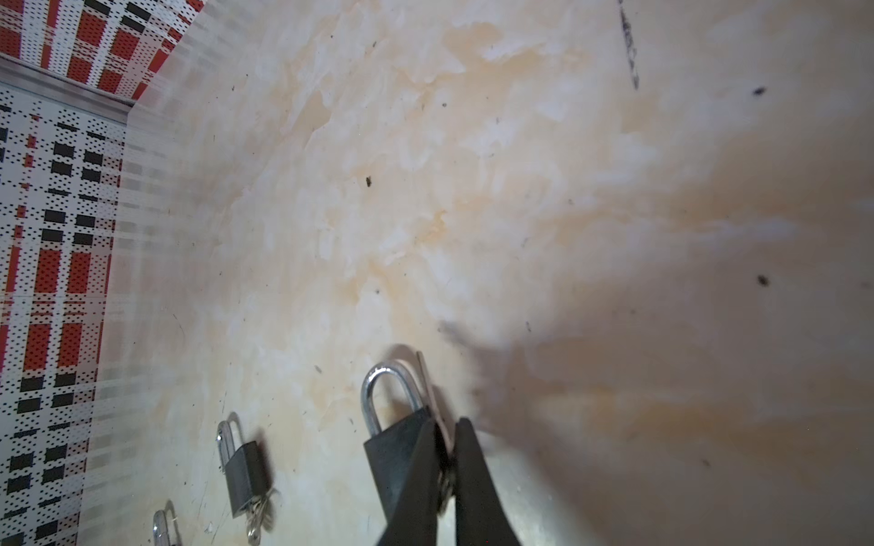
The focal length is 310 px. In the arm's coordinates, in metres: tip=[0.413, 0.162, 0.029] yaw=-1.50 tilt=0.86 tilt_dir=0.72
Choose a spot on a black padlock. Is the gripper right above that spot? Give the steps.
Black padlock: at (389, 446)
Going straight down, the gripper lands at: (467, 426)
Error right in the image ≈ -0.028 m
Error up in the image ≈ -0.008 m
Image right, in the arm's axes = (cos(yaw), sin(yaw)) = (cos(-1.50), sin(-1.50)) = (0.071, -0.997)
Image up, in the arm's axes = (-sin(yaw), cos(yaw)) = (0.997, 0.071)
Move = error right · image right + error up · image up = -0.028 · (0.071, -0.997) + (-0.008) · (0.997, 0.071) = (-0.010, 0.027) m
Target = tip + move = (0.413, 0.162) + (-0.010, 0.027) = (0.403, 0.189) m
Distance to move = √((-0.010)² + 0.027²) = 0.029 m
Lined up (within 0.02 m)? 0.029 ≥ 0.02, so no
